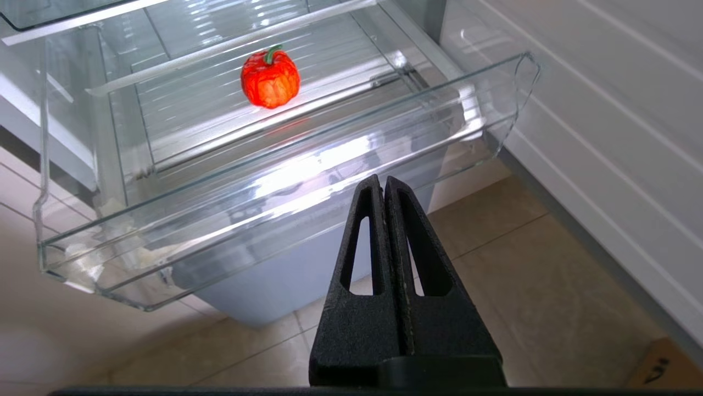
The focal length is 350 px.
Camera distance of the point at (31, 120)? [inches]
It's about 15.9 inches away.
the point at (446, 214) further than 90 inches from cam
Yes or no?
no
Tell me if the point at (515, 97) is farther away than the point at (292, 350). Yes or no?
no
